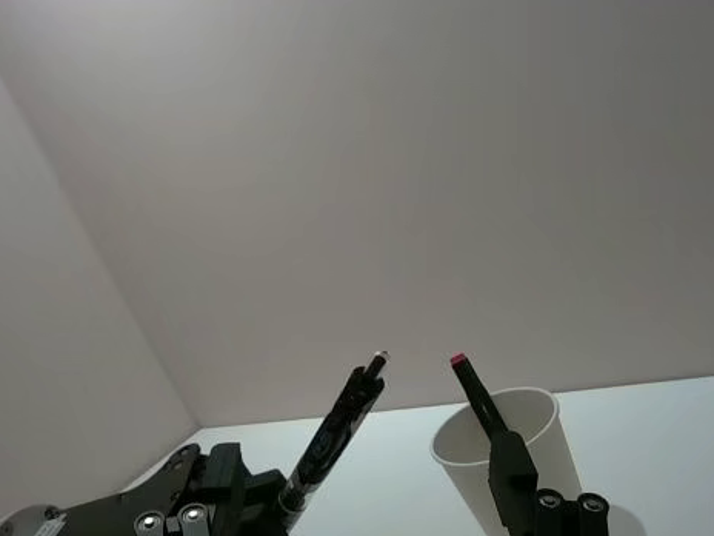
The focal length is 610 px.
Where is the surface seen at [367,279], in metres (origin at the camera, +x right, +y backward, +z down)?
(0.012, -0.707, 0.014)

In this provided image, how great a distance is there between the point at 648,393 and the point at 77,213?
0.86m

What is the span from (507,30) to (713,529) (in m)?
0.40

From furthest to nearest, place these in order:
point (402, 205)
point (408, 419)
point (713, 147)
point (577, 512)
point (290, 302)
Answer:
point (290, 302), point (408, 419), point (402, 205), point (713, 147), point (577, 512)

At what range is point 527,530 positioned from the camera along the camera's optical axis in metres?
0.14

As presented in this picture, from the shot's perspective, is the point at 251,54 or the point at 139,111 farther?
the point at 139,111

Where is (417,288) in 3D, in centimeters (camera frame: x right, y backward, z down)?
(6.7, -67.3, 2.3)

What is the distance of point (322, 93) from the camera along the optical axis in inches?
24.86

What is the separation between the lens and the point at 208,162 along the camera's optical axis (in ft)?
2.52

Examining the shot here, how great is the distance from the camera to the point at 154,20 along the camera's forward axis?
71.4 centimetres

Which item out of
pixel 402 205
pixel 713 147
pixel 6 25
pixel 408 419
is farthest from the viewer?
pixel 6 25

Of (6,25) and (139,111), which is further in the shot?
(6,25)

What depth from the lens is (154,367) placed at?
1010 mm

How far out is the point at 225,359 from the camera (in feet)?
3.06

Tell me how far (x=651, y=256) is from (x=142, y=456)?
31.85 inches

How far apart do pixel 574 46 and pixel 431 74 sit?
0.423 feet

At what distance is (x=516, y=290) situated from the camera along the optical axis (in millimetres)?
605

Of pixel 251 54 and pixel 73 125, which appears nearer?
pixel 251 54

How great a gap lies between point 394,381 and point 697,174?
413mm

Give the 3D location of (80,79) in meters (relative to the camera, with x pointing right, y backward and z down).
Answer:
(-0.382, -0.834, -0.261)

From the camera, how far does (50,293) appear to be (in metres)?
0.91

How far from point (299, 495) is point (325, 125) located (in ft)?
1.60

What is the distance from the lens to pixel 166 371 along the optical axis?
3.389 feet
